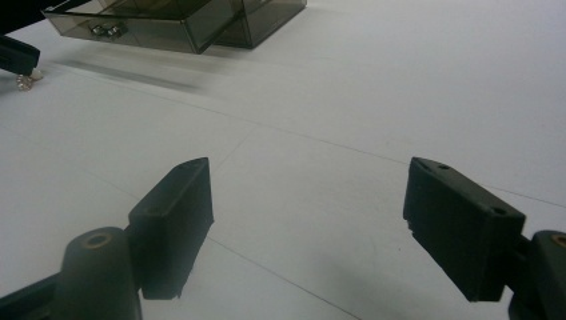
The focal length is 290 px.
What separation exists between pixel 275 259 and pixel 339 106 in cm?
12.9

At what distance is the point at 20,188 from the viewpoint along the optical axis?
0.669ft

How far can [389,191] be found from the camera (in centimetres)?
16.1

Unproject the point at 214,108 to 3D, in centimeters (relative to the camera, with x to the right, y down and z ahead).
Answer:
(-5.7, -4.3, 24.3)

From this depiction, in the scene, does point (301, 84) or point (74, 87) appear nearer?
point (301, 84)

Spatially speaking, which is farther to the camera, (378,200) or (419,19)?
(419,19)

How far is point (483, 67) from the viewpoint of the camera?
234mm

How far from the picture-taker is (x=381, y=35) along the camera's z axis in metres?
0.30

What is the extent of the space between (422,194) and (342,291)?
0.06m

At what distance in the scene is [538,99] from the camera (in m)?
0.20

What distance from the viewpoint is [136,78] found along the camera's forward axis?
0.992ft

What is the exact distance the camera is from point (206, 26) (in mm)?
252

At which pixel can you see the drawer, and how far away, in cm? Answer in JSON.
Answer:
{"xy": [154, 23], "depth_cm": 24.7}

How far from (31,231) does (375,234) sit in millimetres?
201

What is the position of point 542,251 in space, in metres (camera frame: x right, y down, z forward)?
(0.053, 0.019, 0.058)

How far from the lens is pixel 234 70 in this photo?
0.941 ft

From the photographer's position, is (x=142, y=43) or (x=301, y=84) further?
(x=142, y=43)

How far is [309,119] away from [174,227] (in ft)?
0.52
